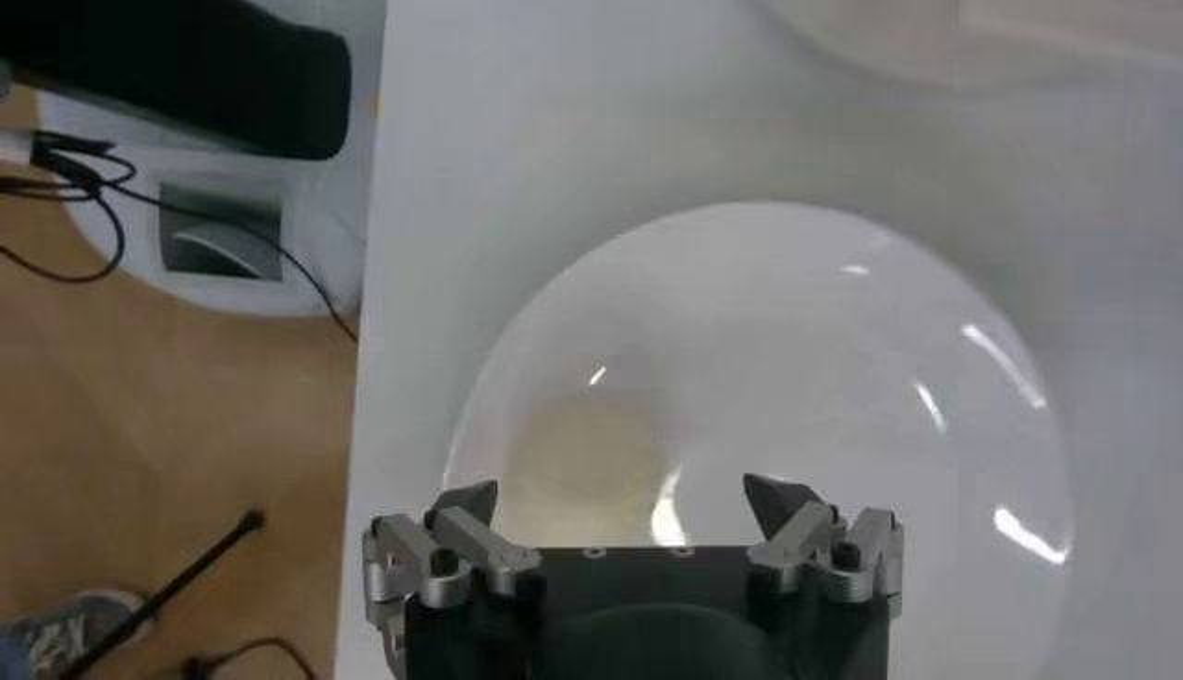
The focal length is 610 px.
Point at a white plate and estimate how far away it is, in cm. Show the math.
Location: (832, 350)
Edges: (519, 318), (1070, 520)
Span in the image = √((1070 - 519)² + (520 - 318)²) = 587 px
True span ≈ 28.3 cm
Distance from the camera = focal length × true span / span in the image = 610 × 28.3 / 587 = 29.4 cm
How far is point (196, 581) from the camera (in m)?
1.08
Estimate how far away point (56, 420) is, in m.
1.07
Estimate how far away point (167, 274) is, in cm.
82.7
